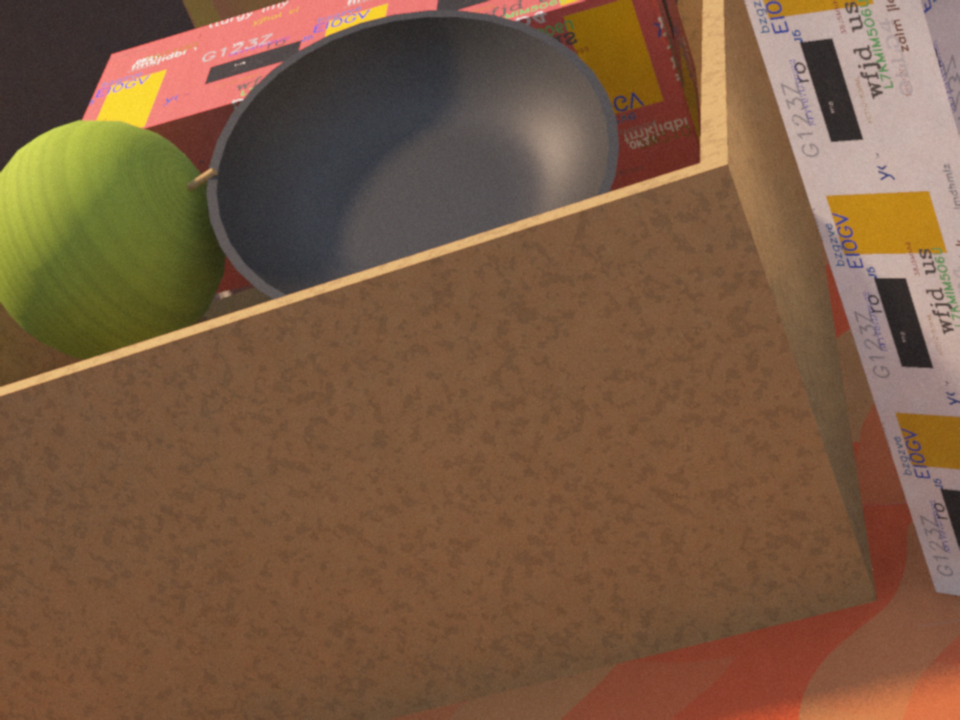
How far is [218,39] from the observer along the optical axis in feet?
1.979

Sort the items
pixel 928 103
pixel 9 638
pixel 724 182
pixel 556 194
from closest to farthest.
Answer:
1. pixel 928 103
2. pixel 724 182
3. pixel 9 638
4. pixel 556 194

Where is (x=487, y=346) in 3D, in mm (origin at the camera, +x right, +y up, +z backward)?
(2, 3, -399)

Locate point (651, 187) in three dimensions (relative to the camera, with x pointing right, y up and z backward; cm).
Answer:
(3.8, 3.9, -37.8)

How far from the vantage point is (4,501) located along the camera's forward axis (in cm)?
43.6

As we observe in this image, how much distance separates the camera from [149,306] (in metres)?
0.498

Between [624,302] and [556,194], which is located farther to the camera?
[556,194]

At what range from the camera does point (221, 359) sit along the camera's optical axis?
0.410 metres

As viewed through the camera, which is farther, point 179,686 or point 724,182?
point 179,686

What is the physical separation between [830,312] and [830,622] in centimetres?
16.8

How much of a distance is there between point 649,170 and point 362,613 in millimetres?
203

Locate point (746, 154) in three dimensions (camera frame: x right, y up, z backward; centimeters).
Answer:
(6.7, 5.2, -42.5)

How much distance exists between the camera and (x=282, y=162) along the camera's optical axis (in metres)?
0.524

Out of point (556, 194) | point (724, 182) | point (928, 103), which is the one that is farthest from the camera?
point (556, 194)

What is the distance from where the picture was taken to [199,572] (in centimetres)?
43.8

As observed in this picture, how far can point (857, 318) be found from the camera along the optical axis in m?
0.379

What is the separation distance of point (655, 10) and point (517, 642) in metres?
0.211

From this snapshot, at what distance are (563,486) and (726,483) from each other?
0.129ft

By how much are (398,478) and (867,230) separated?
130mm

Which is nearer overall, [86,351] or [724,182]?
[724,182]

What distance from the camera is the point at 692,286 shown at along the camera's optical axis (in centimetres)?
38.6

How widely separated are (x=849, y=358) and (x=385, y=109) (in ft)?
0.548

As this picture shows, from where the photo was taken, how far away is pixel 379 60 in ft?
1.759
